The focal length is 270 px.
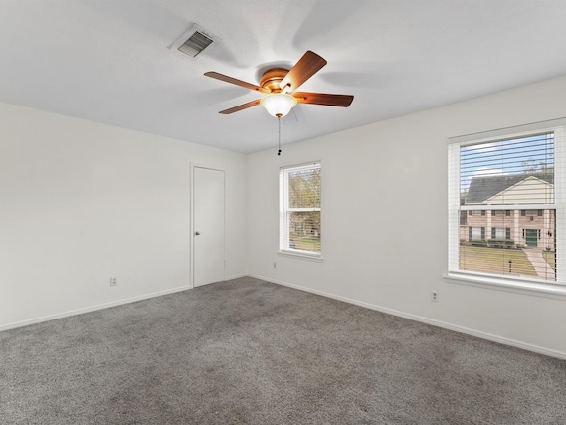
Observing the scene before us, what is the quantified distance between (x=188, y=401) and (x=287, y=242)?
331 cm

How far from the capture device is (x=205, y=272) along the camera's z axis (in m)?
4.82

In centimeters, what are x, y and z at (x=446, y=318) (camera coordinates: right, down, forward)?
(184, 120, 306)

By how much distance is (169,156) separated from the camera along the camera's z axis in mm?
4335

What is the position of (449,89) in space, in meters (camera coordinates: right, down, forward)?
(1.64, -1.22, 2.68)

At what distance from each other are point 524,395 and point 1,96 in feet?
17.6

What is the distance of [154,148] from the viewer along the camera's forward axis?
415 cm

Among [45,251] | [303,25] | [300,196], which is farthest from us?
[300,196]

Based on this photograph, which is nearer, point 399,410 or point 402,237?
point 399,410

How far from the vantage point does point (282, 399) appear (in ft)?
6.17

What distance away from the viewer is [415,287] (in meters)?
3.31

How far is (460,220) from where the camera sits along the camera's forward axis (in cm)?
308

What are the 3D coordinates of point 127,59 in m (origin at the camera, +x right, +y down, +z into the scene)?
(-1.25, -1.23, 2.15)

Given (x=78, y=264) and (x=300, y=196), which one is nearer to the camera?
(x=78, y=264)

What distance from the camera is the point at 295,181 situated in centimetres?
483

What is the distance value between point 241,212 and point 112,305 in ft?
8.74

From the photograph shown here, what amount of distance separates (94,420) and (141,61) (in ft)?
8.47

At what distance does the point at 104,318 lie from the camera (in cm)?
324

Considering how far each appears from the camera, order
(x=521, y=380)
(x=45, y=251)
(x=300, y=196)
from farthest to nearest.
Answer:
(x=300, y=196) > (x=45, y=251) > (x=521, y=380)

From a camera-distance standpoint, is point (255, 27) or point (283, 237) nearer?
point (255, 27)

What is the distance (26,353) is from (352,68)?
387 centimetres

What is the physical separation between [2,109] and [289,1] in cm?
340

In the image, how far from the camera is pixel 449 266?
10.2 feet
